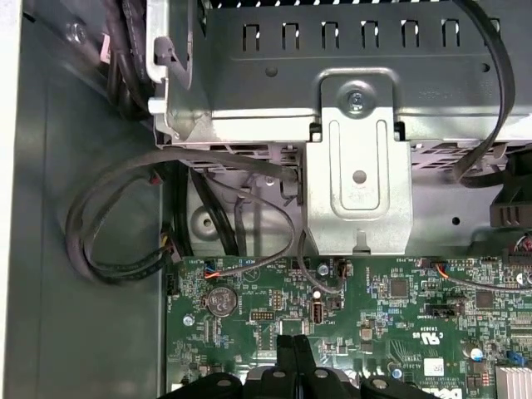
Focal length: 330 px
Question: What sign is the metal drive cage's horizontal offset from centre if rightward counts as positive, negative or positive?
Answer: positive

Question: If you kept only the pixel columns with index below width / 2, would the metal drive cage still be visible?
Answer: no

Question: Using a camera frame where z increases straight out from the lens, is the z value of the coin battery at pixel (221,300) larger than that of the metal drive cage?
Answer: yes

Question: If both were the same real size, which would look bigger in the photo: the metal drive cage or the coin battery at pixel (221,300)?
Answer: the metal drive cage

